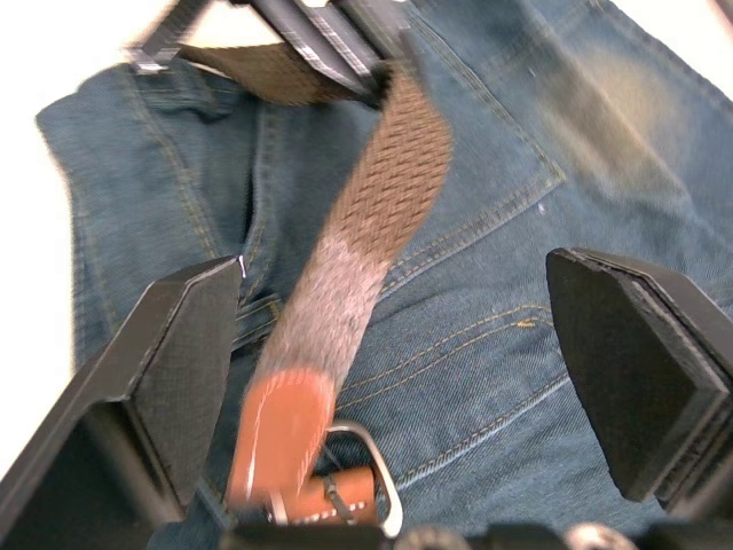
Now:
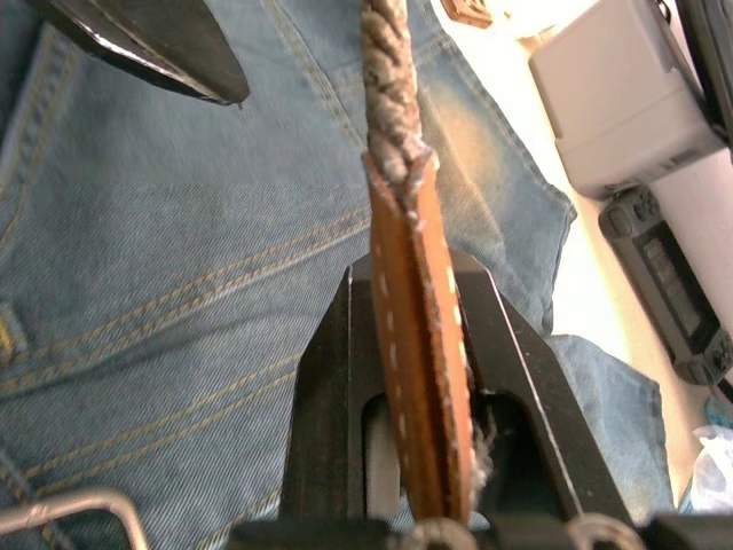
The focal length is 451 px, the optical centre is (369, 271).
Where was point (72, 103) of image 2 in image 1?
[285, 150]
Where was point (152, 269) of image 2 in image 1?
hidden
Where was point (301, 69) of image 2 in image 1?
[449, 70]
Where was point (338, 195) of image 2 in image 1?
[499, 176]
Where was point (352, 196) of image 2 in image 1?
[512, 178]
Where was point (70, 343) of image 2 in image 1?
hidden
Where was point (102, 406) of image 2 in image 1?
hidden
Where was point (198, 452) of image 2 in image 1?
[410, 399]
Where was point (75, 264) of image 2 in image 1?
[305, 265]
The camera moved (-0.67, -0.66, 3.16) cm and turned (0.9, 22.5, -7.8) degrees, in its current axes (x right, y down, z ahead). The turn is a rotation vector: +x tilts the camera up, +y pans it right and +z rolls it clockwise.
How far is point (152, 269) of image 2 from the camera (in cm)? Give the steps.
Same point in image 1: hidden, so can't triangulate
Depth ≈ 16.5 cm
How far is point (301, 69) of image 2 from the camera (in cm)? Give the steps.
Same point in image 1: (449, 70)
Lens distortion: small
Without the rotation = (449, 70) rotated by (-0.9, -22.5, 7.8) degrees = (296, 80)
Parallax in y = 80 - 69 = 11 px
Pixels from centre = 80 - 271 = -191 px
Depth = (focal length × move down - pixels from centre × move ahead) / parallax = (451 × (-0.66) - (-191) × 3.16) / 11 = (-297.66 - (-603.56)) / 11 = 305.9 / 11 = 27.8 cm
